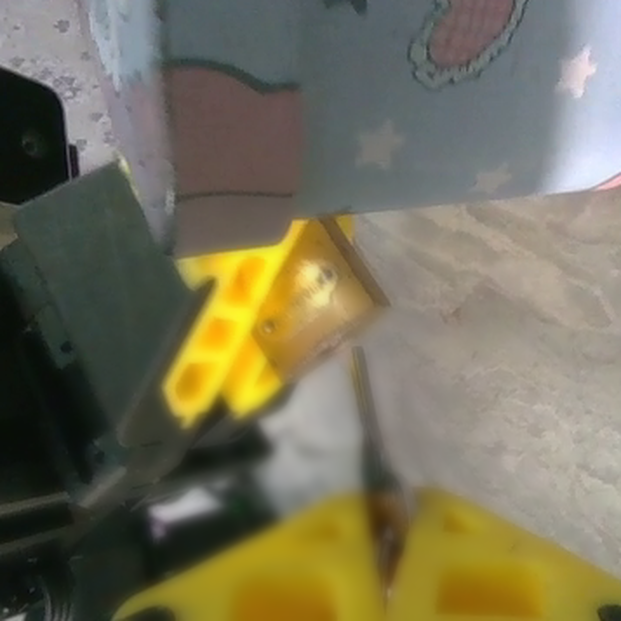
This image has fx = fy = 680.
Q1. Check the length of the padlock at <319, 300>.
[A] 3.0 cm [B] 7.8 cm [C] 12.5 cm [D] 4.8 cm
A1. A

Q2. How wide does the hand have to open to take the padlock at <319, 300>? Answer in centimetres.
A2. 2.1 cm

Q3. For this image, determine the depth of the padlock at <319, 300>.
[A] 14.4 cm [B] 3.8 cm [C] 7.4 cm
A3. A

